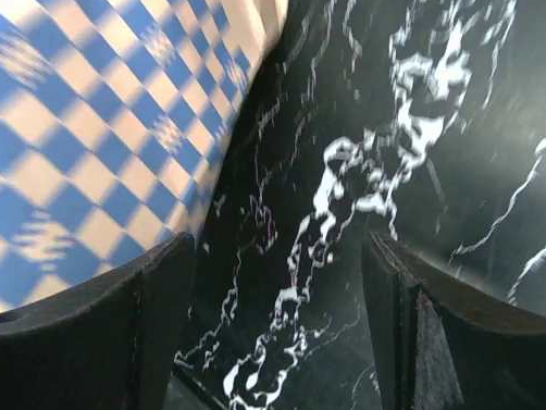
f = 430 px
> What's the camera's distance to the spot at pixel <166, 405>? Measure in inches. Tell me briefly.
Estimated at 13.9 in.
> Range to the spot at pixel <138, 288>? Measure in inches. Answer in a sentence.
It's roughly 3.8 in from the lens.
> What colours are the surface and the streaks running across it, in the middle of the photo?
Black with white streaks
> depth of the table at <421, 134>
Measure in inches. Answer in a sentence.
It's 9.3 in away.
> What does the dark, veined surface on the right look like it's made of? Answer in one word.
Marble
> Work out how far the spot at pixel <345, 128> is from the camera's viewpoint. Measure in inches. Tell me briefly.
Around 10.2 in.
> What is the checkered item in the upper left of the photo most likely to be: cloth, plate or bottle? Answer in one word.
Cloth
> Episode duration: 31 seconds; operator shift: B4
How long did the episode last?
31 seconds
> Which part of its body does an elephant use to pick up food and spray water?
An elephant uses its trunk.
